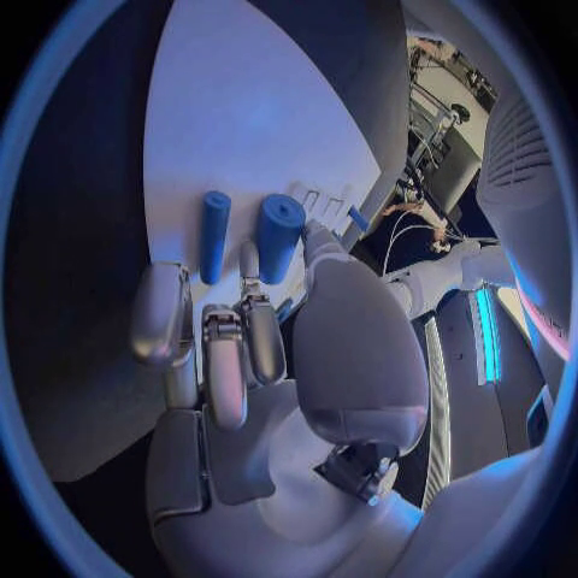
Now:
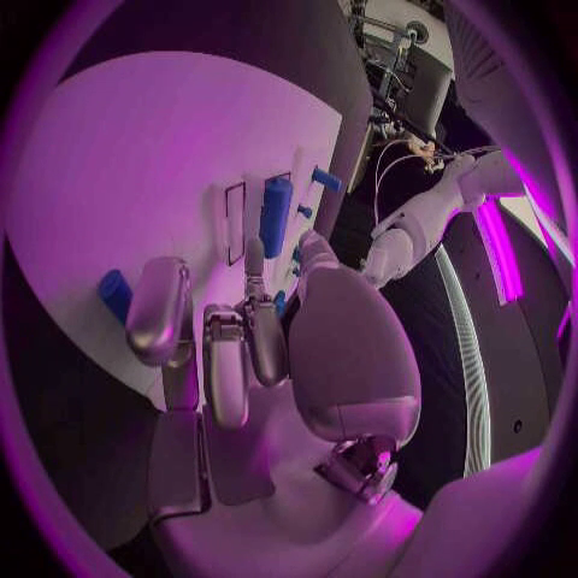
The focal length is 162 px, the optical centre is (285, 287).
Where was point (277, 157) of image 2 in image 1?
[335, 184]
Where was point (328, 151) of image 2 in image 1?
[364, 195]
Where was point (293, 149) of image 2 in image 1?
[345, 184]
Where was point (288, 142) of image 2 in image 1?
[345, 177]
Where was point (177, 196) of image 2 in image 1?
[278, 174]
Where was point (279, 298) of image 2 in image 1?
[289, 304]
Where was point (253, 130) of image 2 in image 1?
[332, 158]
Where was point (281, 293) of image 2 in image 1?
[291, 300]
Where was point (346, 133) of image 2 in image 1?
[379, 185]
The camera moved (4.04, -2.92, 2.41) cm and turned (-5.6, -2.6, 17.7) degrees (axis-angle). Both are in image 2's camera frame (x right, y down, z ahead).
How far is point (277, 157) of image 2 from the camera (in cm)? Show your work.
In image 1: (335, 184)
Lens distortion: too large to triangulate
Depth: about 13.7 cm
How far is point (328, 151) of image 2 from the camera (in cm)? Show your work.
In image 1: (364, 195)
Lens distortion: too large to triangulate
Depth: about 23.5 cm
